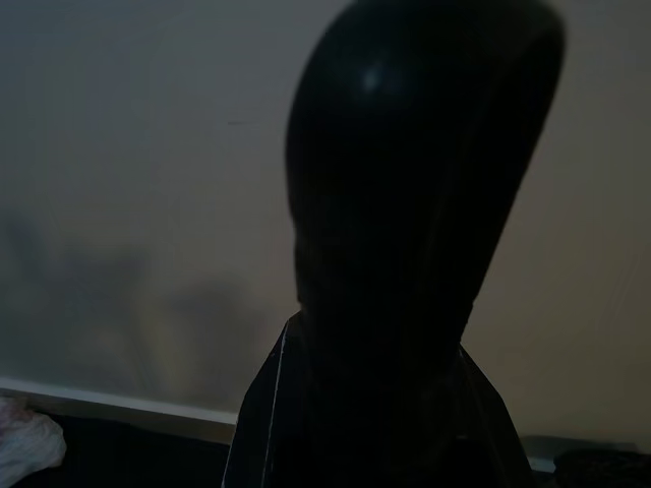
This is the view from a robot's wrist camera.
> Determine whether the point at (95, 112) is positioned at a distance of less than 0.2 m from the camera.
No.
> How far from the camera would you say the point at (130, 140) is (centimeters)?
29.3
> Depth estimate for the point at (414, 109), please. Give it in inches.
4.1
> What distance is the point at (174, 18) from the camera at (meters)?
0.230
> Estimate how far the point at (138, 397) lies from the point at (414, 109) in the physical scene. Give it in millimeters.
632
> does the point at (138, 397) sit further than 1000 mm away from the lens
No.
